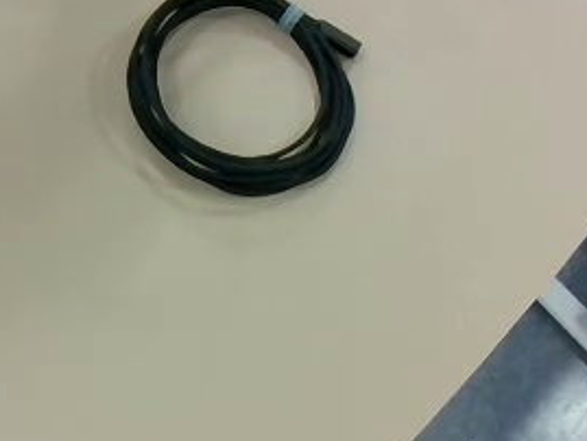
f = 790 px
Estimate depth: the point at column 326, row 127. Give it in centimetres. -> About 50.1 centimetres.
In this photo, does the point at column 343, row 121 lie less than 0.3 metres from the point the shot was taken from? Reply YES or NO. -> NO.
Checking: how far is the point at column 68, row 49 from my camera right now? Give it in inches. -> About 20.2 inches.
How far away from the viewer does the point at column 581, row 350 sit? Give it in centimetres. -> About 143.6 centimetres.
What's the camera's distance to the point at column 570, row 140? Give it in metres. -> About 0.543 metres.
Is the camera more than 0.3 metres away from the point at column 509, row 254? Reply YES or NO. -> YES.
